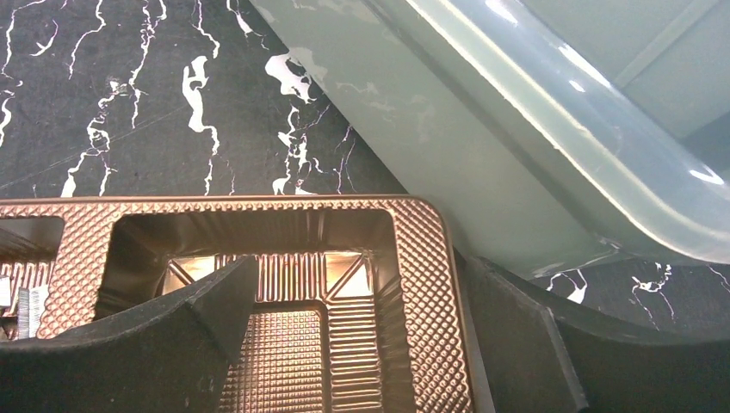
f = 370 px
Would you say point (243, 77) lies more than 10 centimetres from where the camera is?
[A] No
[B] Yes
[B] Yes

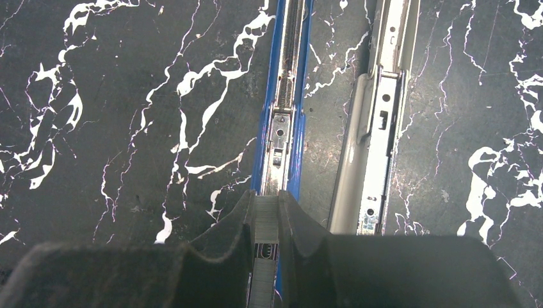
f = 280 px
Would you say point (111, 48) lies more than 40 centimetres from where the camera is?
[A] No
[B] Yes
[A] No

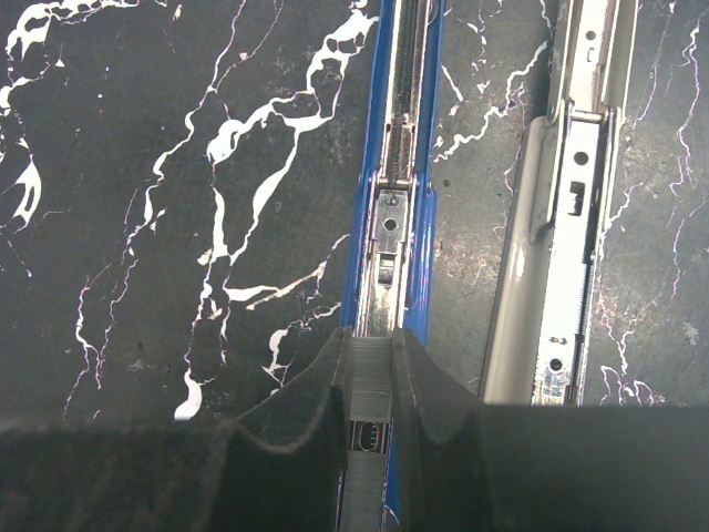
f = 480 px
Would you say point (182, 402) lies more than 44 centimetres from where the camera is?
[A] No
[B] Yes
[A] No

